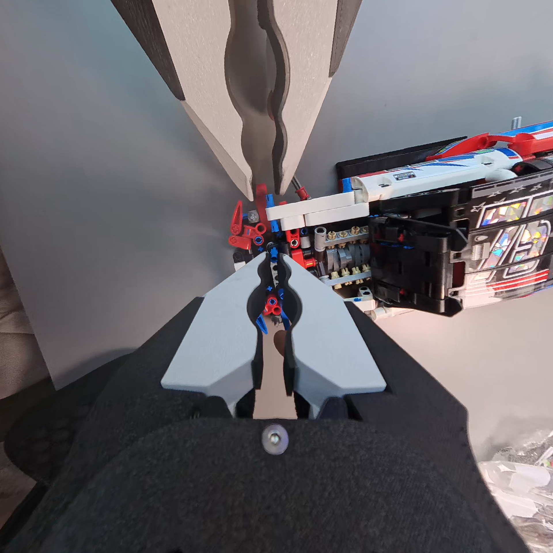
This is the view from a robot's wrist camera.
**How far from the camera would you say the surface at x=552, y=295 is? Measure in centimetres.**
23 centimetres

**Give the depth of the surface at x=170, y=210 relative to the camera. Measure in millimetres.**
171 millimetres

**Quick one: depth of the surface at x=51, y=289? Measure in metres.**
0.18 metres

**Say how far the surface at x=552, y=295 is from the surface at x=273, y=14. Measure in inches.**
13 inches

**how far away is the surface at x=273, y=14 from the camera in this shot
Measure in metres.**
0.08 metres

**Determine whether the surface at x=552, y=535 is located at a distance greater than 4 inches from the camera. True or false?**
true

